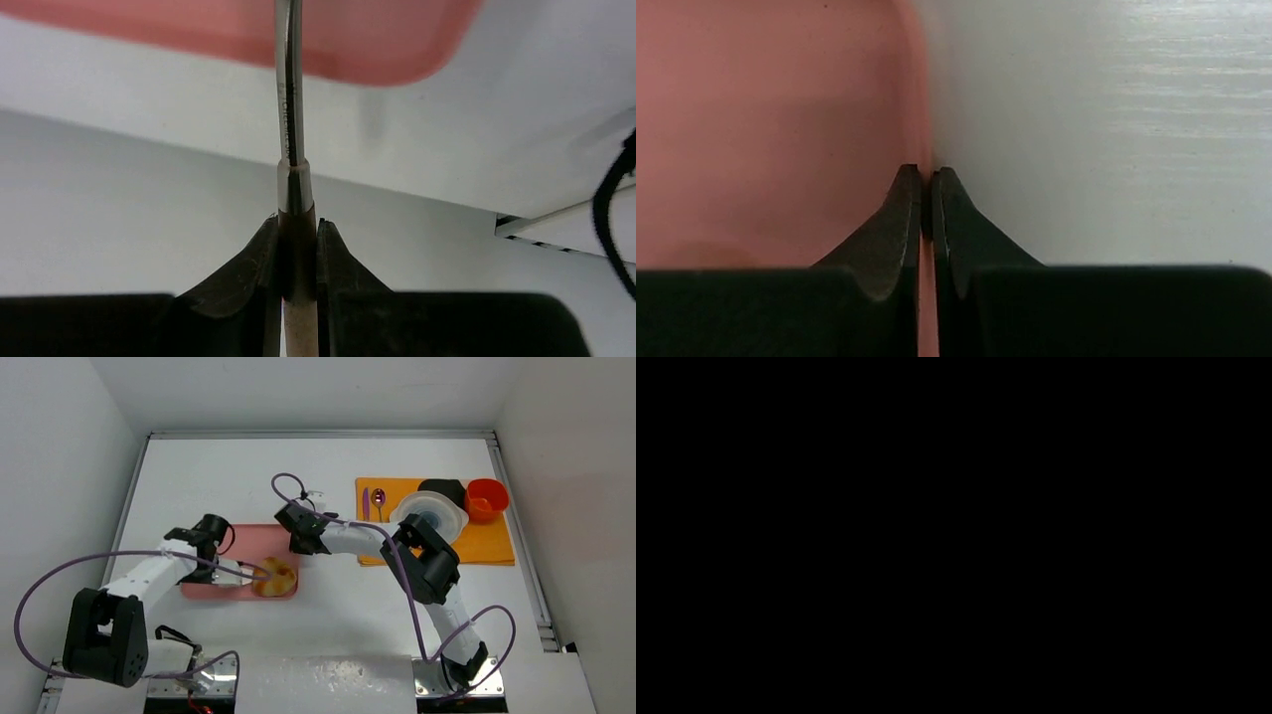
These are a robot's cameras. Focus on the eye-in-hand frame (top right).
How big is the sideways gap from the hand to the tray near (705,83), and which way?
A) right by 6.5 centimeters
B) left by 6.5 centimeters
B)

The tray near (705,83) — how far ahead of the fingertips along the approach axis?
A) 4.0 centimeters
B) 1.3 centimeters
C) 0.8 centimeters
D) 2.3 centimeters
D)

